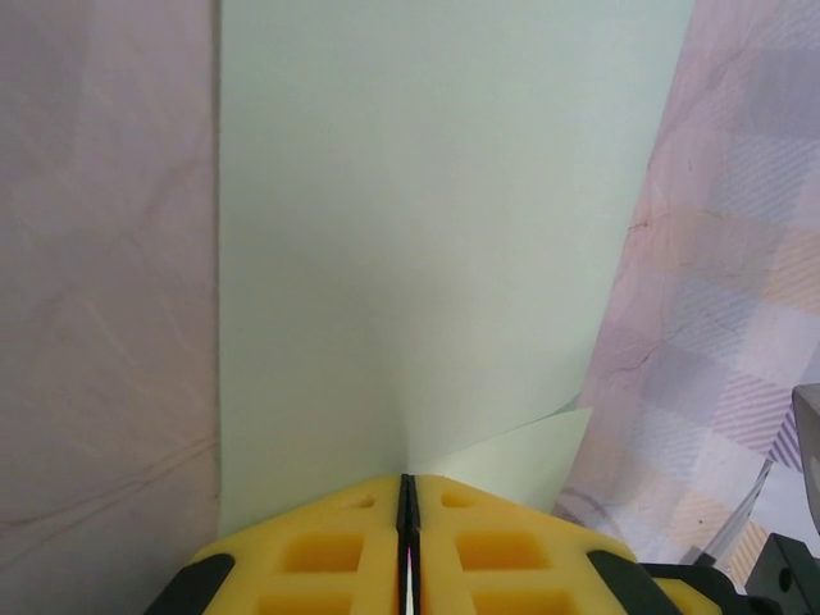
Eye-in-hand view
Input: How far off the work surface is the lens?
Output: 2.1 inches
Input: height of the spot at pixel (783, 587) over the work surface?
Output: 2.1 inches
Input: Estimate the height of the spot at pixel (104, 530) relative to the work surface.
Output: 0.0 inches
